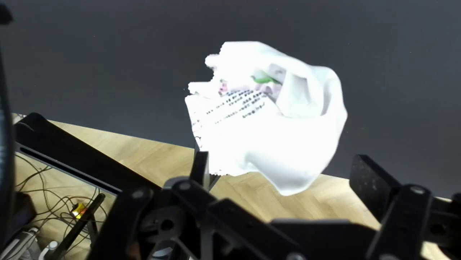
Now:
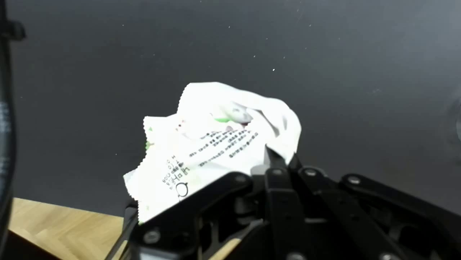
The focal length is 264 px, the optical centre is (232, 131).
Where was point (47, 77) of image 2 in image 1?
[113, 11]
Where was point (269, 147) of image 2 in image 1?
moved
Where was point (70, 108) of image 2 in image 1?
[137, 43]
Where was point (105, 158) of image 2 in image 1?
[173, 92]
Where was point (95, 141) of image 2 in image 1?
[162, 75]
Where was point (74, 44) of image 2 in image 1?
out of view
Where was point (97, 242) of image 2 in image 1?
[163, 171]
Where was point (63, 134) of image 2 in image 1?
[134, 70]
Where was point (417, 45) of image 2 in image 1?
out of view
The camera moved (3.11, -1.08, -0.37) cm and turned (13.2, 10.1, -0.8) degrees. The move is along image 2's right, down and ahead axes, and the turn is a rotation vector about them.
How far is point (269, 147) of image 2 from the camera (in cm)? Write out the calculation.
In image 1: it moved, so can't triangulate
Depth by eye ≈ 16.1 cm
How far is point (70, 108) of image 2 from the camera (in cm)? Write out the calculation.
In image 1: (137, 43)
Lens distortion: small
Without the rotation = (137, 43) rotated by (-13.2, -10.1, 0.8) degrees = (88, 101)
Parallax in x = 88 − 70 = 18 px
Pixels from centre = 88 − 232 = -144 px
Depth = (focal length × move right − pixels from centre × move ahead) / parallax = (264 × 3.11 − (-144) × (-0.37)) / 18 = (821.04 − 53.28) / 18 = 767.76 / 18 = 42.7 cm
